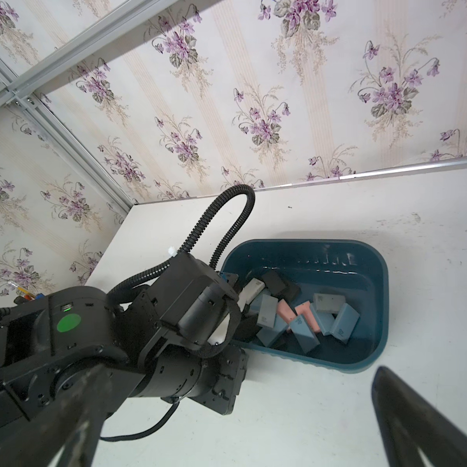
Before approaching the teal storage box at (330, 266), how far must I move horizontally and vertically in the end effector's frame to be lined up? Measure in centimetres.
right: 14.7 and down: 14.2
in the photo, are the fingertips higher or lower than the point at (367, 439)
higher
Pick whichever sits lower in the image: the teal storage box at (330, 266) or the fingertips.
the fingertips
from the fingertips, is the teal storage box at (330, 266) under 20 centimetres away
no
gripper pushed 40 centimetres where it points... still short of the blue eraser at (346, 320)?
no
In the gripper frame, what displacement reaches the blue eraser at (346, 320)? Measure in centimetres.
right: 14.8, down: 17.1 and forward: 20.8
